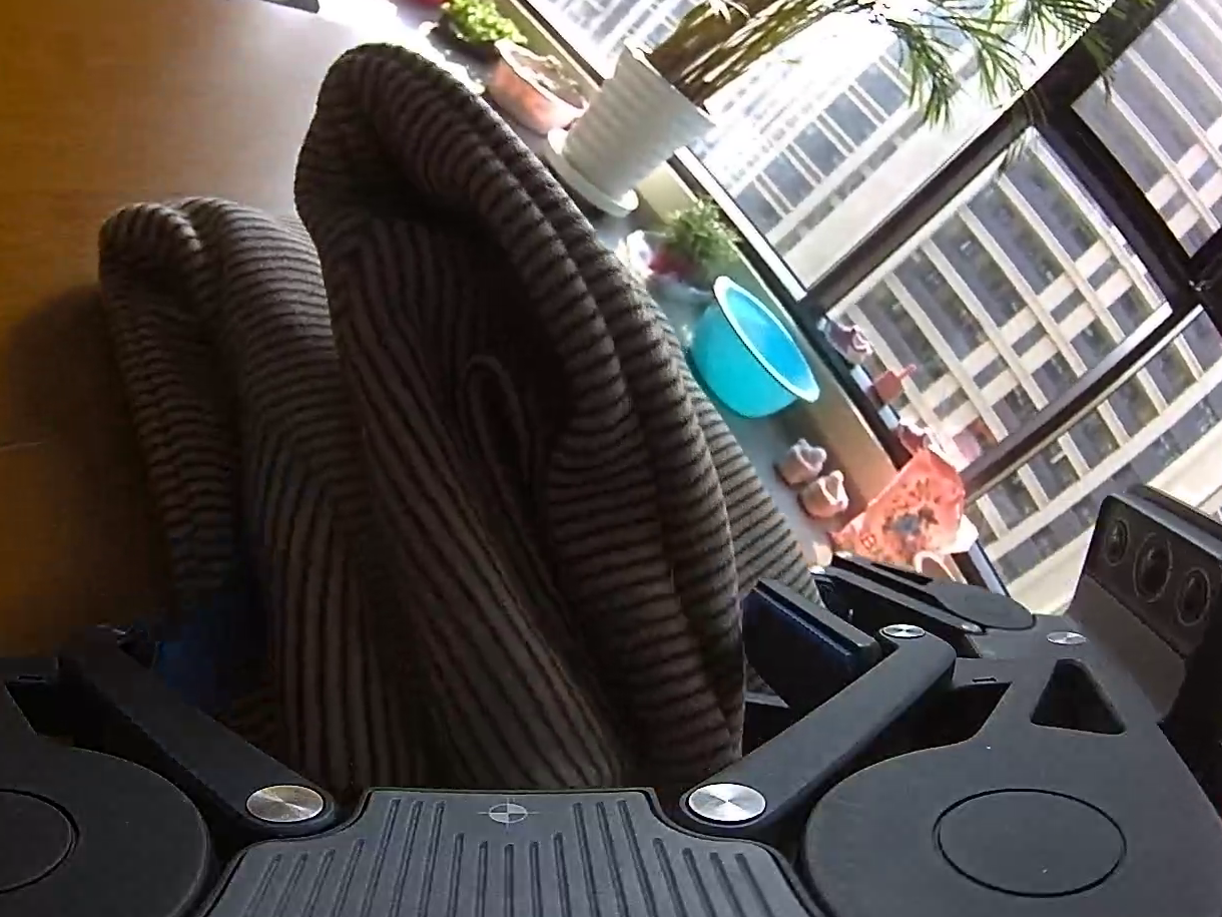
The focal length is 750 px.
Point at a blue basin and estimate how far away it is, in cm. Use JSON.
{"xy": [749, 361], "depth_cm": 167.0}
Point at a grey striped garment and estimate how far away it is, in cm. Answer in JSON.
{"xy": [415, 401], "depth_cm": 12.3}
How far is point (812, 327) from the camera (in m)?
1.895
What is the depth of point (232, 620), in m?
0.118
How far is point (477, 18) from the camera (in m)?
2.221
